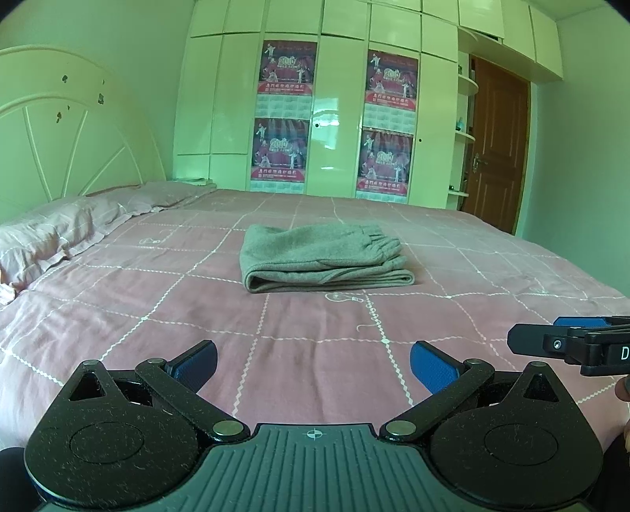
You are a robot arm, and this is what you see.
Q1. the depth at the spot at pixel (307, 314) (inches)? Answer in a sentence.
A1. The range from the camera to the spot at pixel (307, 314) is 14.9 in.

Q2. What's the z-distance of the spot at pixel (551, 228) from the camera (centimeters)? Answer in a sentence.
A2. Measured from the camera, the spot at pixel (551, 228) is 214.3 cm away.

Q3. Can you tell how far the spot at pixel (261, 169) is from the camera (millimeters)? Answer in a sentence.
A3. The estimated depth of the spot at pixel (261, 169) from the camera is 1936 mm.

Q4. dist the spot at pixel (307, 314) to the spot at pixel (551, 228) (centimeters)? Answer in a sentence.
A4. As the crow flies, the spot at pixel (307, 314) to the spot at pixel (551, 228) is 293.3 cm.

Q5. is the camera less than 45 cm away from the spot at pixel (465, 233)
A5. no

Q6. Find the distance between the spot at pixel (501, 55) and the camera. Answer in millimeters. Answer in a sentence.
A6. The depth of the spot at pixel (501, 55) is 1713 mm.

